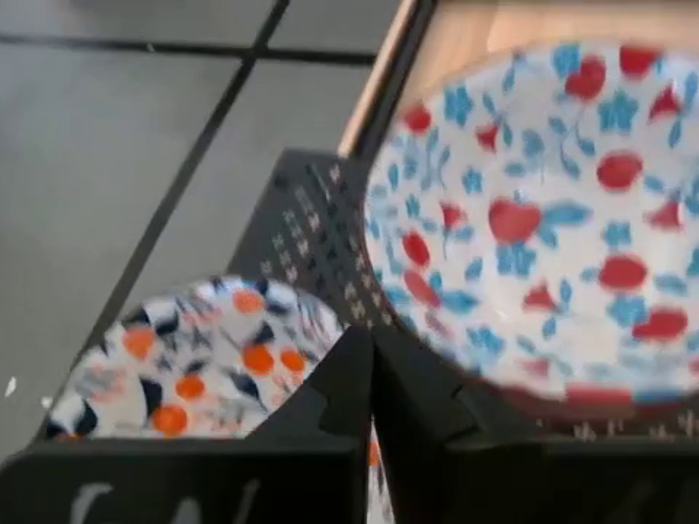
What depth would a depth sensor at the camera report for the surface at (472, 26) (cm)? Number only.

48.2

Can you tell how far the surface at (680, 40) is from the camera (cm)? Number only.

41.2

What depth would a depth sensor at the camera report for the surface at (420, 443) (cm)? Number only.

6.7

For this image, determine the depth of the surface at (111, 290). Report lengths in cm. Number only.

153.4

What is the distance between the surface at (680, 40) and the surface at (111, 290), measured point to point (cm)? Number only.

158.0

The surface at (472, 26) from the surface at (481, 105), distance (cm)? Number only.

36.8

